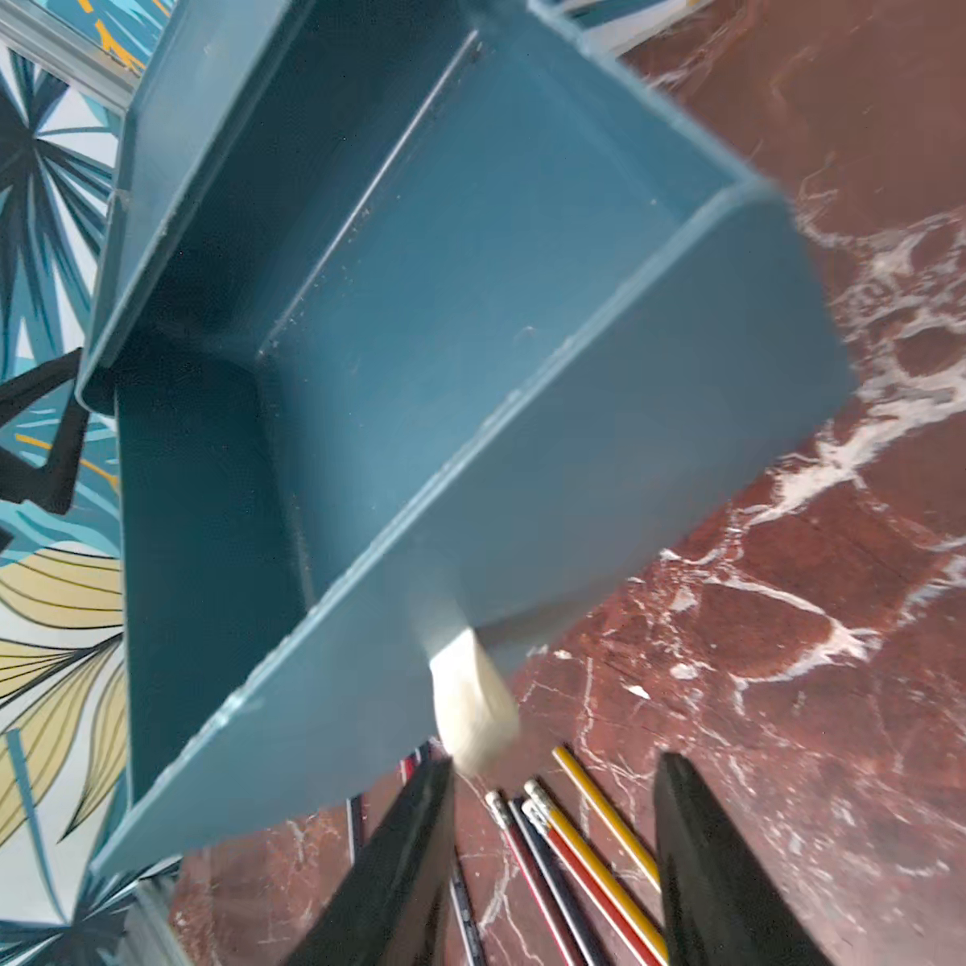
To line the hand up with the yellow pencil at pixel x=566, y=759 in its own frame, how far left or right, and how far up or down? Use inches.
0.3 right and 6.6 down
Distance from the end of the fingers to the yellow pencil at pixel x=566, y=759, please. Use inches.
8.5
